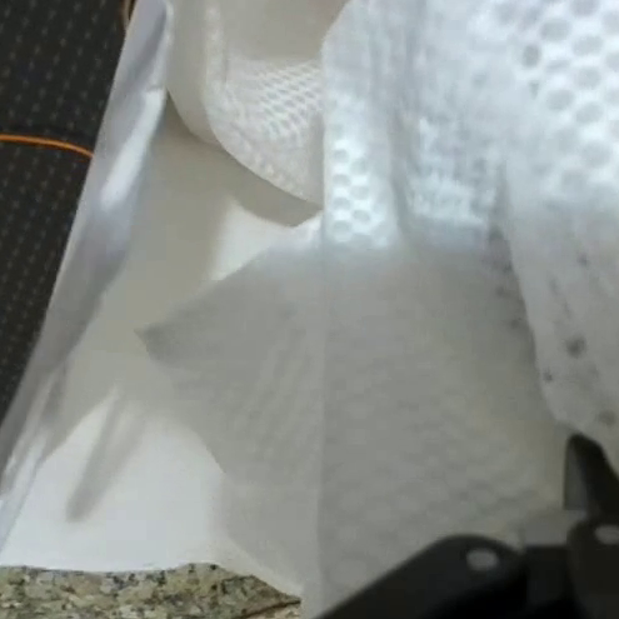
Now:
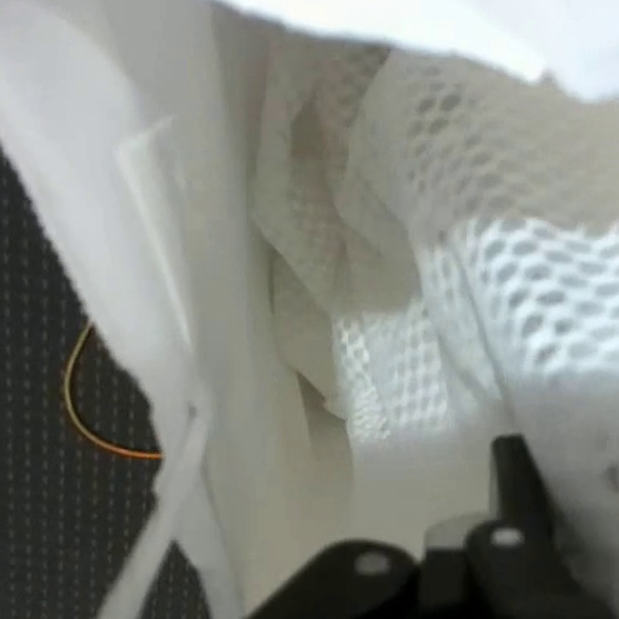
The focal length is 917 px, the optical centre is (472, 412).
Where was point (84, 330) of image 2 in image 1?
out of view
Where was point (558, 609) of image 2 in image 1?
on the gripper
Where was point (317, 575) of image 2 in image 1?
on the gripper
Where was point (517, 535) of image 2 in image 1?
on the gripper
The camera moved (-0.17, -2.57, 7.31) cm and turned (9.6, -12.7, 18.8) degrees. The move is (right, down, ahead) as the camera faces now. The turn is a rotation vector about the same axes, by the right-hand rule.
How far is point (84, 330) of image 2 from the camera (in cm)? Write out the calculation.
In image 1: out of view, so can't triangulate
Estimated depth ≈ 129.0 cm
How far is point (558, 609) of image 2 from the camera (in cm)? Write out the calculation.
In image 1: it moves with the camera, so can't triangulate
Estimated depth ≈ 10.3 cm
